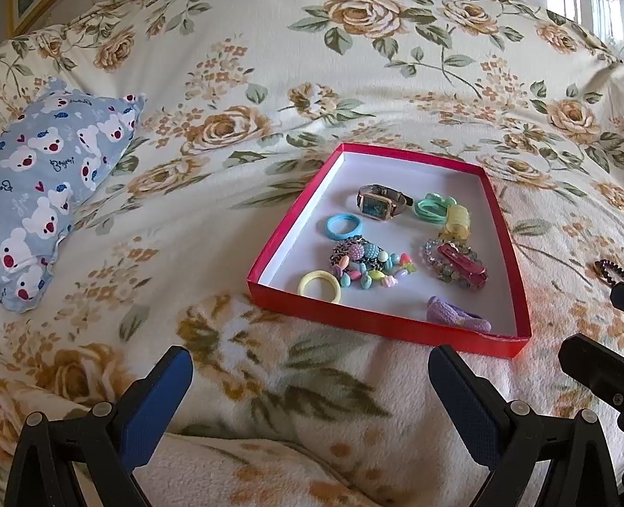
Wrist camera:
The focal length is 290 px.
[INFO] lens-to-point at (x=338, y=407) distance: 17.4 cm
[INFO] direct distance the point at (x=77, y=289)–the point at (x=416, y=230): 43.2 cm
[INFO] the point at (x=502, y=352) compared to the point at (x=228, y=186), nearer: the point at (x=502, y=352)
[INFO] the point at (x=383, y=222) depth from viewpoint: 30.3 cm
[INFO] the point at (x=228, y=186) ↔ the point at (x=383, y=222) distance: 23.2 cm
